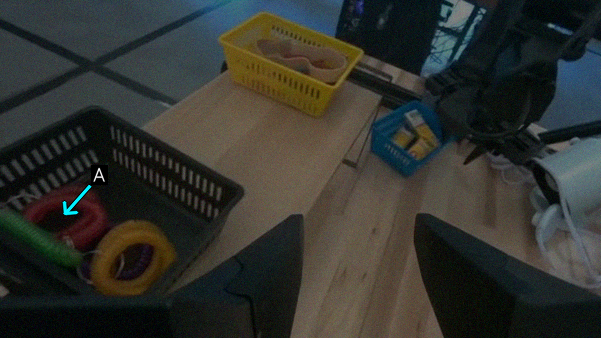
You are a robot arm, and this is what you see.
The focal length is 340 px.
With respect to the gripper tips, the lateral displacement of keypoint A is 21.8 centimeters to the left.
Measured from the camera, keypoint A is 25.7 centimeters away.
